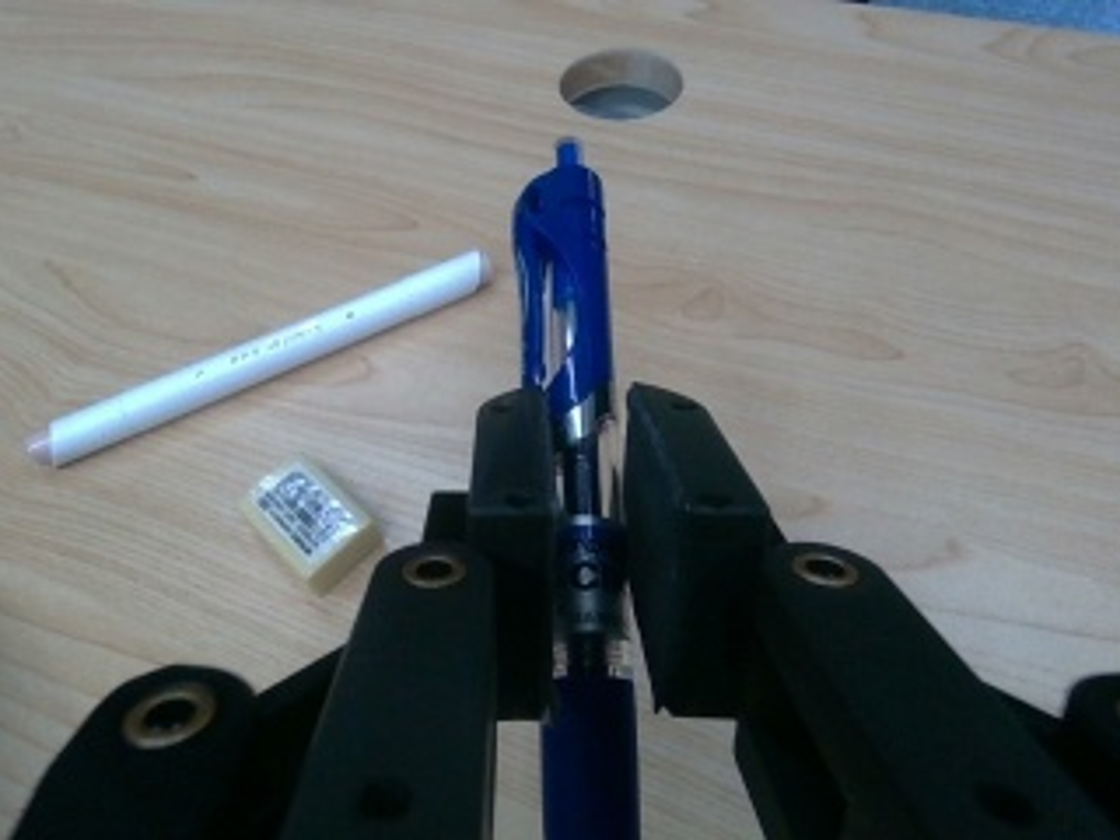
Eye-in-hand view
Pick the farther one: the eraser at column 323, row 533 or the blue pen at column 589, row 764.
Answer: The eraser.
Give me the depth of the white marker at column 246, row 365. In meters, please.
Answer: 0.23m.
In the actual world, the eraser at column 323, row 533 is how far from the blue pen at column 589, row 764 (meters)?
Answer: 0.12m.
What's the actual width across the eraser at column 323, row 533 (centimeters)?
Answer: 2cm.
